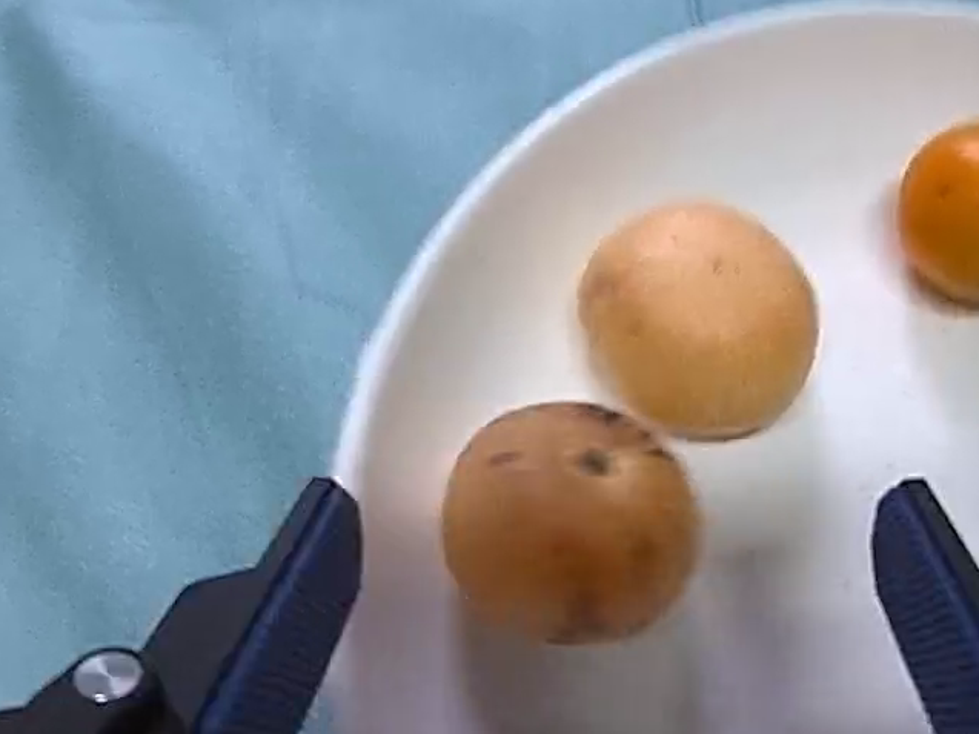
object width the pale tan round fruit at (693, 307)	4.2 centimetres.
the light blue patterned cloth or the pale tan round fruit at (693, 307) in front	The pale tan round fruit.
